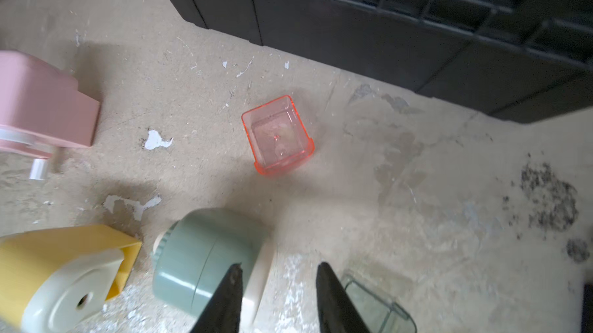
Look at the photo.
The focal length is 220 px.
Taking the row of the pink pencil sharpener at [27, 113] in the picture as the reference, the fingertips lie below it.
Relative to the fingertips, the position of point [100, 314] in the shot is lower.
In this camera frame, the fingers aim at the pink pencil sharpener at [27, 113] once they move up.
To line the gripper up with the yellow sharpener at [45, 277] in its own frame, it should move 15 cm left and 4 cm down.
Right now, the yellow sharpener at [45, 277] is 15 cm from the gripper tips.
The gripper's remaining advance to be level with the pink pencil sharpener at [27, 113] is 11 cm.
